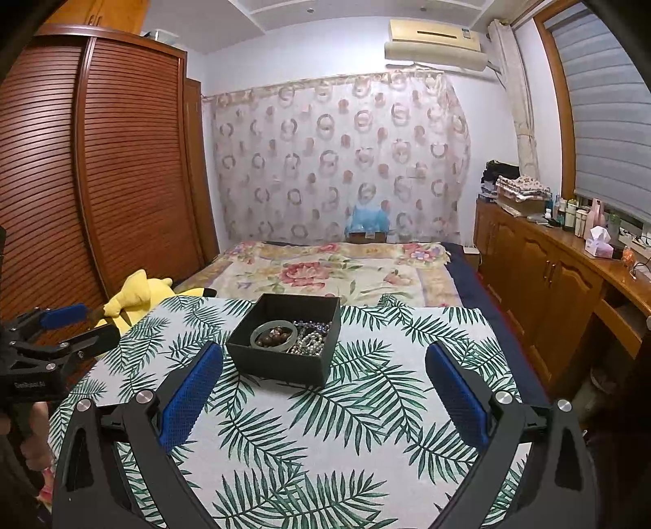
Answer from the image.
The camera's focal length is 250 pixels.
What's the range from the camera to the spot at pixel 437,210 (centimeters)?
194
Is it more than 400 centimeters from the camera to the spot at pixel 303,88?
No.
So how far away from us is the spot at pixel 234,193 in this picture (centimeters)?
222
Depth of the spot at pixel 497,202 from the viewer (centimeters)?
152
